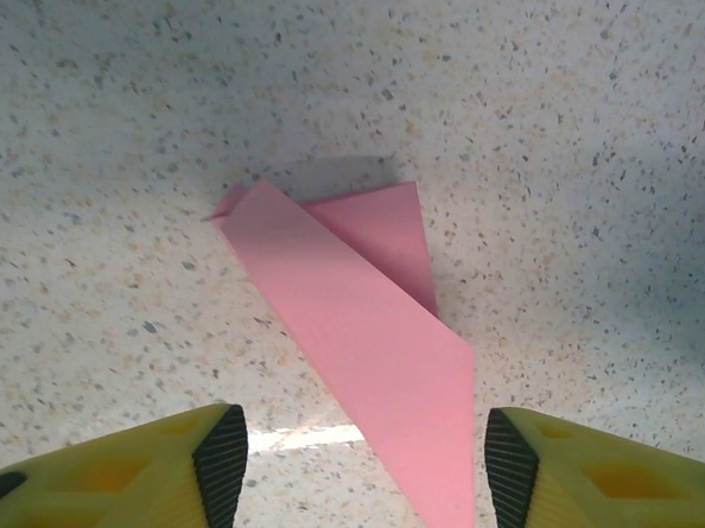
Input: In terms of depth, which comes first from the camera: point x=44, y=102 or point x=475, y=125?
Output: point x=44, y=102
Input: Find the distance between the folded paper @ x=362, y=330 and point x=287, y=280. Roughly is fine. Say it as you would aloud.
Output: thirty-one millimetres
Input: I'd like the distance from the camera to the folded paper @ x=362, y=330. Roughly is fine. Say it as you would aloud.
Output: one hundred sixty-three millimetres
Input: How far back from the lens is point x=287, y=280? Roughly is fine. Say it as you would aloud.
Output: one hundred fifty-eight millimetres
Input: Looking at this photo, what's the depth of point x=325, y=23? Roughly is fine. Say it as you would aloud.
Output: one hundred sixty-eight millimetres
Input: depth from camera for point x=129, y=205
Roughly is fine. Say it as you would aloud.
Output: one hundred sixty-two millimetres
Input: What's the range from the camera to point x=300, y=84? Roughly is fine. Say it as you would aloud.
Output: one hundred sixty-nine millimetres
